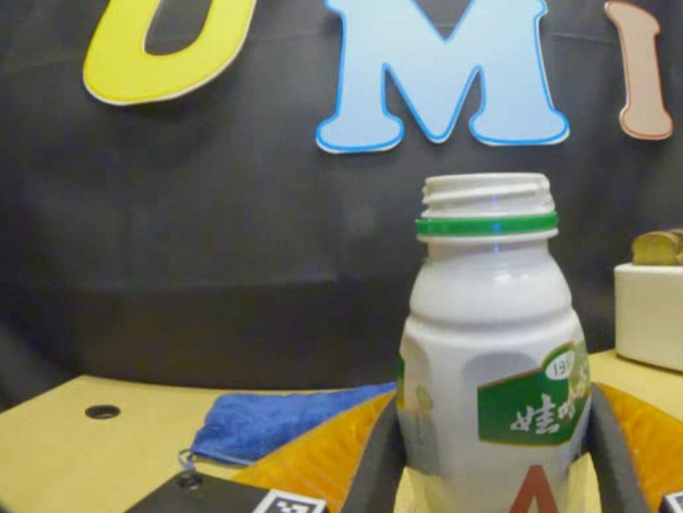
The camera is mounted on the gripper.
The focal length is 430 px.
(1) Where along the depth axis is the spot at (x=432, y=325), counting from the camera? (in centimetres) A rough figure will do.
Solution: 10
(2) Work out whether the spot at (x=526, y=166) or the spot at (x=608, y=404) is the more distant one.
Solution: spot at (x=526, y=166)
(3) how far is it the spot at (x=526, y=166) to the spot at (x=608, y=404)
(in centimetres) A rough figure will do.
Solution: 57
